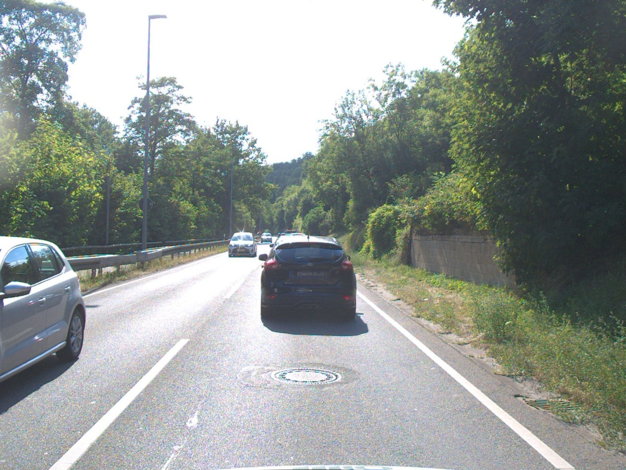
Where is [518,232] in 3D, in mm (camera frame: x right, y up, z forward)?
(3925, 56, 12114)

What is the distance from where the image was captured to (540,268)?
12528 mm

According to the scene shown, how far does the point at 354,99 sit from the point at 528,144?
136 ft

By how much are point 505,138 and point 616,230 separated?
280 centimetres

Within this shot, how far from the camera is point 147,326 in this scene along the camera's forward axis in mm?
10572

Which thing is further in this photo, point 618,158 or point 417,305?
point 417,305

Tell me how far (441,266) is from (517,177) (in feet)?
30.5

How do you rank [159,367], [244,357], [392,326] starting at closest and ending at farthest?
[159,367] < [244,357] < [392,326]

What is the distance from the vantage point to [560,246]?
11.4 metres

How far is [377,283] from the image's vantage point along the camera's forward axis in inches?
775

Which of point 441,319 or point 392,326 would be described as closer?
point 392,326

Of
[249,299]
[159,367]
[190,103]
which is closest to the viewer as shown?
[159,367]

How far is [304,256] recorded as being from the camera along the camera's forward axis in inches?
435

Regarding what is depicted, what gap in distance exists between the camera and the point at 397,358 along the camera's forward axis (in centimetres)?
797

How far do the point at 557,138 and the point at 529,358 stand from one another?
547cm

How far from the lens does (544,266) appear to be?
12519 mm

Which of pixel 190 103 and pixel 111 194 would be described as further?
pixel 190 103

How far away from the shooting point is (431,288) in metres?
17.2

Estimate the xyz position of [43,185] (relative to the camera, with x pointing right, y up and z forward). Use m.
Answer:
(-10.53, 1.85, 24.59)

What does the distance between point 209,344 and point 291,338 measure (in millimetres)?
1282

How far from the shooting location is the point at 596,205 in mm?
11292

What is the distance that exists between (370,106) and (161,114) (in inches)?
684

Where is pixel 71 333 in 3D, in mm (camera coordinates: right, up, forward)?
(-2833, -1102, 7409)
